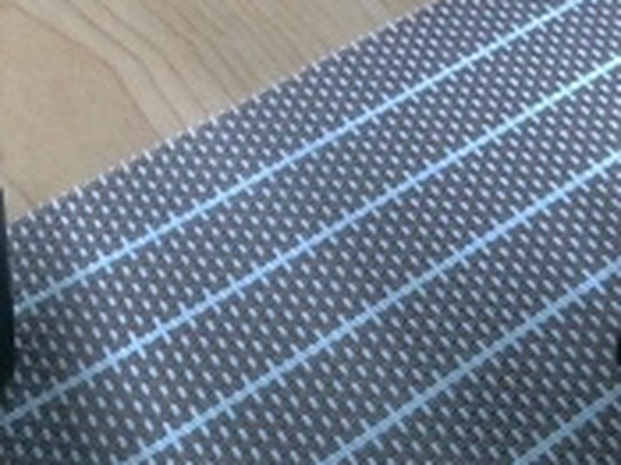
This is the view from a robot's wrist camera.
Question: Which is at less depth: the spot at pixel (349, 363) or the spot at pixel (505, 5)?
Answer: The spot at pixel (349, 363).

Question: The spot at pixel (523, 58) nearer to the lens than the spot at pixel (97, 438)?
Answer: No.

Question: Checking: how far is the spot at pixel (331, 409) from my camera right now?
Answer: 0.099 m.

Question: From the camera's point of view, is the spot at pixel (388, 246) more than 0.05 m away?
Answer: Yes.

